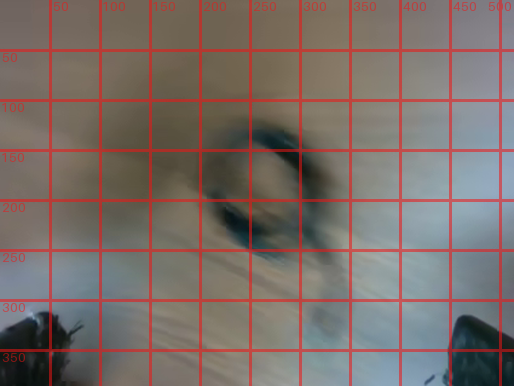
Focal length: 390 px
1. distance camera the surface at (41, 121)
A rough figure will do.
68 centimetres
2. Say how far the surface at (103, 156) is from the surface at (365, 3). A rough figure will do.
41 centimetres
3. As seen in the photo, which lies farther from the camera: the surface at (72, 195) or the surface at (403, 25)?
the surface at (72, 195)
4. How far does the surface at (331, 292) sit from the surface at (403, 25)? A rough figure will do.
24 centimetres
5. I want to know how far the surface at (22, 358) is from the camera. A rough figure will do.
8 centimetres
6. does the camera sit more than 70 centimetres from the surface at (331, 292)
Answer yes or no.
no
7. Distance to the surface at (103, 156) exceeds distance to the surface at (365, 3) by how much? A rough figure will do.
22 centimetres
